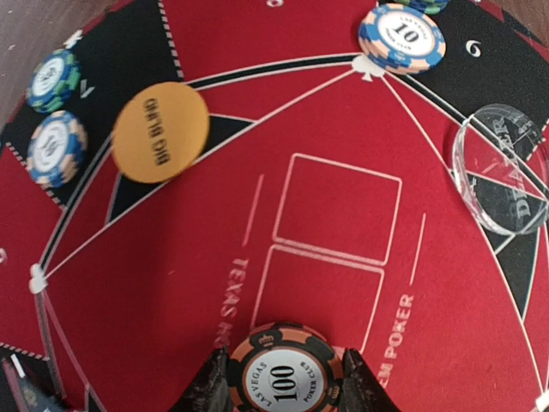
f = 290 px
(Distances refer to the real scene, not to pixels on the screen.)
| measured distance the point at x=283, y=188 to the point at x=340, y=264 | 3.7 centimeters |
| dist the point at x=99, y=269 to the point at x=479, y=142 | 18.2 centimeters |
| the point at x=99, y=269 camera distance | 11.5 centimeters |
| Euclidean the point at x=270, y=76–the point at x=374, y=154 | 5.7 centimeters |
| estimated depth of the point at x=340, y=264 | 10.8 centimeters |
